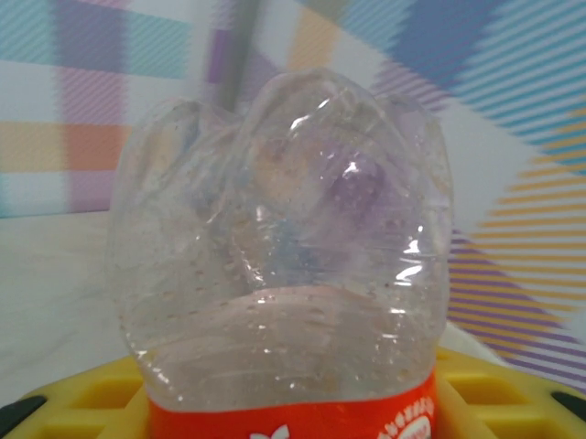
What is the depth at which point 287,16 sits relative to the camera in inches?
19.29

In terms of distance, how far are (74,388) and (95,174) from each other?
0.644 m

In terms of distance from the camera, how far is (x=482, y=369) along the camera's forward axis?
0.071m

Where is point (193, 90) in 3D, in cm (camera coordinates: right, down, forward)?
(-16.2, -22.3, 61.0)

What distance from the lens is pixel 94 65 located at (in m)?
0.514

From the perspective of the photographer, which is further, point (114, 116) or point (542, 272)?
point (114, 116)

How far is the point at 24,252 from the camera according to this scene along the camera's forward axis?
54.1 cm

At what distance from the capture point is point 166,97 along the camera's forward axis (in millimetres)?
596

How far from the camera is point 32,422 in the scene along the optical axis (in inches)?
2.22

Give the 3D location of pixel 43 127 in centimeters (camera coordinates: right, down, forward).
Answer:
(-36.8, -14.0, 53.5)

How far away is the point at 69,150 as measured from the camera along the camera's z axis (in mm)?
576

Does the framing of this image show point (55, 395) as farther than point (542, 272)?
No

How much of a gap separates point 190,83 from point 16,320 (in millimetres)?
430

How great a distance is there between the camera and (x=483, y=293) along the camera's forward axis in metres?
0.300

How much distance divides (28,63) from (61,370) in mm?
402

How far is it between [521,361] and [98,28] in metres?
0.614

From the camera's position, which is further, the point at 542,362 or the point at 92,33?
the point at 92,33

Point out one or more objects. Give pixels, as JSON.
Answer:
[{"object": "orange-label bottle", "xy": [284, 229]}]
